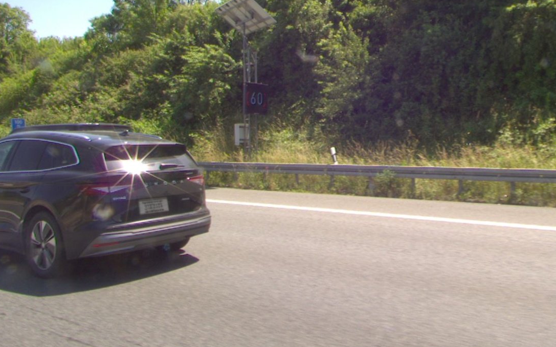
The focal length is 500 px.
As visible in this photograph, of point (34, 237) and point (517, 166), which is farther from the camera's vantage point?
point (517, 166)

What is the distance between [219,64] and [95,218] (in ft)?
64.9

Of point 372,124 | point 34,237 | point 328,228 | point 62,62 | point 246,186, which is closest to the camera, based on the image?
point 34,237

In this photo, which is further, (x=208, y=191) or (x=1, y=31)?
(x=1, y=31)

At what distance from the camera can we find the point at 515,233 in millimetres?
7738

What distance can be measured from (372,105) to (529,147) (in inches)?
235

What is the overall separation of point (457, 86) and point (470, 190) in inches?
238

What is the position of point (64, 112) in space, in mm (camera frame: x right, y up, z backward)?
(-11946, 3406, -30704)

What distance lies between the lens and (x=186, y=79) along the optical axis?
80.0 feet

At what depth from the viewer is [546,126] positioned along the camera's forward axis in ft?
46.1

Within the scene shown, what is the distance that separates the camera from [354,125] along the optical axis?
751 inches

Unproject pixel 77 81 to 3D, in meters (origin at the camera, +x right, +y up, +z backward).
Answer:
(-12.96, 5.93, -35.11)

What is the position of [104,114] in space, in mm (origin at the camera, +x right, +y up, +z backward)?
(-8942, 3018, -27909)

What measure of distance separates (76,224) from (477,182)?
32.5 ft

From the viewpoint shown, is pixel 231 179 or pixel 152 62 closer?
pixel 231 179

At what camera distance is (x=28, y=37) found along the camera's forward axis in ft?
166

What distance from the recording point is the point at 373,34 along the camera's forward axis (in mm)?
21835

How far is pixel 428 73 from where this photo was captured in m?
17.5

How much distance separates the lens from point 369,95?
60.1 feet

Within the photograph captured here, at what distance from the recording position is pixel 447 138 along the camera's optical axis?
1662 cm

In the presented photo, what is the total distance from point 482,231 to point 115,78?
27.5 metres

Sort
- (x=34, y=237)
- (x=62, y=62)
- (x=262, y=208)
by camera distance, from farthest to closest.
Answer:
(x=62, y=62)
(x=262, y=208)
(x=34, y=237)

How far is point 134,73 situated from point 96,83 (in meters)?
4.80
